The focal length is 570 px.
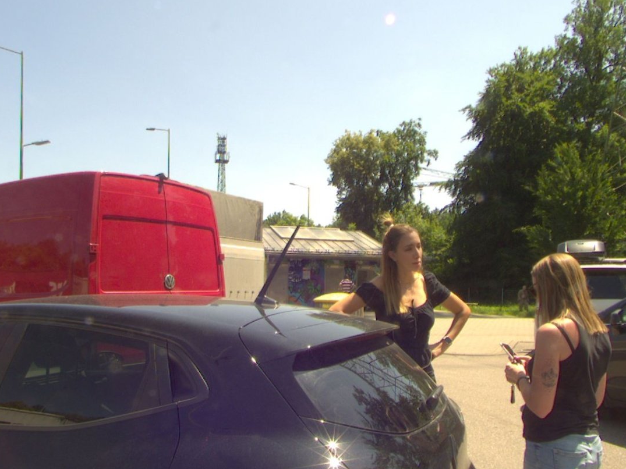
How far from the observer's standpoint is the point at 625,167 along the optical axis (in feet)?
168

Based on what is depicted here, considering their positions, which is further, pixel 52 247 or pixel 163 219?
pixel 163 219

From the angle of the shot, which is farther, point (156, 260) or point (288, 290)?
point (288, 290)

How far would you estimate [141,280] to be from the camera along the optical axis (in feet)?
16.8

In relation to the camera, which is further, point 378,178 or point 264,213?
point 378,178

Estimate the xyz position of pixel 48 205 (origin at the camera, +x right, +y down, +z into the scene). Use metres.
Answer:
(-2.44, -0.26, 5.12)

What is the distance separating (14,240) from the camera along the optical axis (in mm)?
5319

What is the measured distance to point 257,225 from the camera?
946cm

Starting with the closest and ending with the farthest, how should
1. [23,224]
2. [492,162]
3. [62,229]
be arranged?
[62,229], [23,224], [492,162]

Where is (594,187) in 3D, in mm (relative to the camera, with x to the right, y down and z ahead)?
(15504, -2426, 33491)

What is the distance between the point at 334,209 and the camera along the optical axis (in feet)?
214

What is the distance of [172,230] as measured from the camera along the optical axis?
5.53 meters

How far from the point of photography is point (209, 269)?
5.94 meters

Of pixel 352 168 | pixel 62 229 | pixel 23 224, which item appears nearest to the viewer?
pixel 62 229

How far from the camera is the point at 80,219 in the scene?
15.9ft

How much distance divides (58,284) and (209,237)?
1.69 metres

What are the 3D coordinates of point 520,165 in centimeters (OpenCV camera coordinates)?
(1867, -586, 5430)

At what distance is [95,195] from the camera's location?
4.86 meters

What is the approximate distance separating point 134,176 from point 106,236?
25.8 inches

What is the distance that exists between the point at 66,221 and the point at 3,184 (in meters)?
1.16

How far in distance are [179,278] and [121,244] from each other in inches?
29.1

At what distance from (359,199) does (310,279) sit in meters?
37.5

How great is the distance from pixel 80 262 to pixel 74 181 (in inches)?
29.5
